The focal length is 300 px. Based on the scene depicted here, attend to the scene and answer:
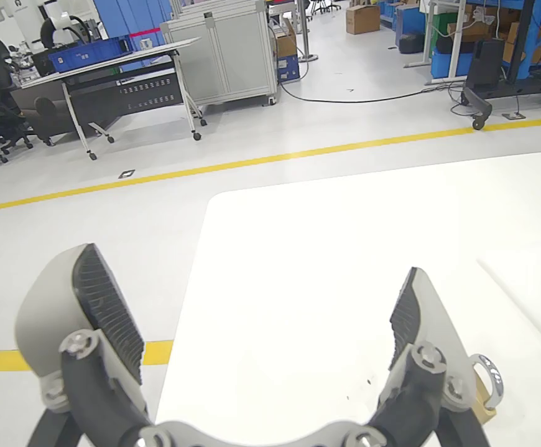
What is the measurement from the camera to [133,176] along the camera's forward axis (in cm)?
240.9

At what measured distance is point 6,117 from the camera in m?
3.563

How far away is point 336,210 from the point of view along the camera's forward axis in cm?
46.1

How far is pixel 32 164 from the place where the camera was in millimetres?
3092

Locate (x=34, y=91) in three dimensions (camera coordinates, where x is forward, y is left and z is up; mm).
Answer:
(3066, 2453, 1374)

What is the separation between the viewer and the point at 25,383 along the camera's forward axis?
1093mm

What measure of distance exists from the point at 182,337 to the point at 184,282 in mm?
1118

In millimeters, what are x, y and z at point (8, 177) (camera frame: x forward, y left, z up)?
(2943, 2684, 485)

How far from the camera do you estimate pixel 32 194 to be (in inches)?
98.21

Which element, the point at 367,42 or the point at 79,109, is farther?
the point at 367,42

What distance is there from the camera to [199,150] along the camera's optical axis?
8.455 ft

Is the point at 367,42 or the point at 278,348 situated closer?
the point at 278,348

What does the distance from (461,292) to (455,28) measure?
3509mm

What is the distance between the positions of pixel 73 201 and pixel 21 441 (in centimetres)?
174.1

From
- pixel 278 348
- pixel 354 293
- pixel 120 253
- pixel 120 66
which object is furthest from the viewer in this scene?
pixel 120 66

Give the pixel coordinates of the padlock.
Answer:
(484, 393)

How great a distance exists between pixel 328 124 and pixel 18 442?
2682 mm

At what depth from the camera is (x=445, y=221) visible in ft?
1.333
